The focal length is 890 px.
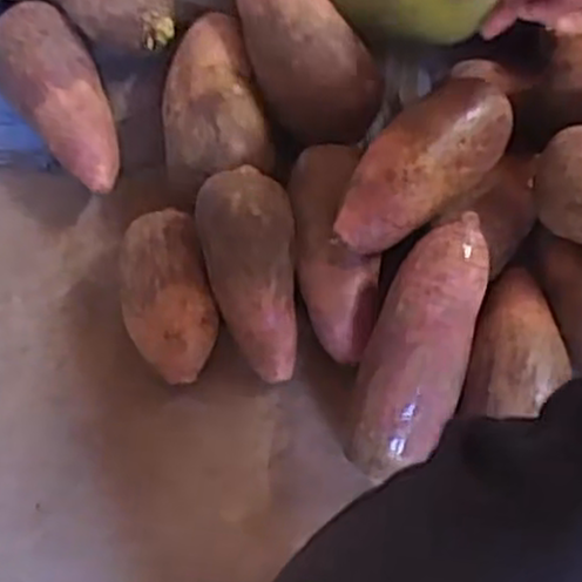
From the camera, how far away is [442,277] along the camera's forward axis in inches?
22.66

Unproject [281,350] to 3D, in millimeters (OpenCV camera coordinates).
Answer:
(-7, 42, 636)

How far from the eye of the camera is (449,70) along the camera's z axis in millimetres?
713

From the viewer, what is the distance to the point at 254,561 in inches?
24.48

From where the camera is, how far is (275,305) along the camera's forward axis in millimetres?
631

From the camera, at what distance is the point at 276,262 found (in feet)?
1.992

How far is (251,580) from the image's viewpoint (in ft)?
2.021

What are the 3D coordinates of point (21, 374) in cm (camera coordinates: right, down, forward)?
(-20.0, 6.4, 68.4)

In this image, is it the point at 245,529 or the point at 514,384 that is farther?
the point at 245,529

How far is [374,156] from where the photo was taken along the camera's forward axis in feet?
1.951

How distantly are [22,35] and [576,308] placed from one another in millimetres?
448

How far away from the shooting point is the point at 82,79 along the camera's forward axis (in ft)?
2.314

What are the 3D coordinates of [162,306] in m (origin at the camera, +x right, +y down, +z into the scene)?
(-0.088, 0.012, 0.628)

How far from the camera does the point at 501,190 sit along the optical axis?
650mm

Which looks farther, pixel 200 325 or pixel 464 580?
pixel 200 325

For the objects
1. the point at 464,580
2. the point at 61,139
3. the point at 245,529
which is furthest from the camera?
the point at 61,139

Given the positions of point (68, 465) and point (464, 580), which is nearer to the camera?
point (464, 580)

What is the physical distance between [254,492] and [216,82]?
0.296 meters

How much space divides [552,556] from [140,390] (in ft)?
1.682

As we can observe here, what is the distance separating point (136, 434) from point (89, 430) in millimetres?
35

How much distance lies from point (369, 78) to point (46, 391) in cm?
32.8

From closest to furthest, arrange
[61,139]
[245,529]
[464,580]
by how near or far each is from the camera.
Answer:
[464,580] → [245,529] → [61,139]

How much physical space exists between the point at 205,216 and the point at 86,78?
171 mm
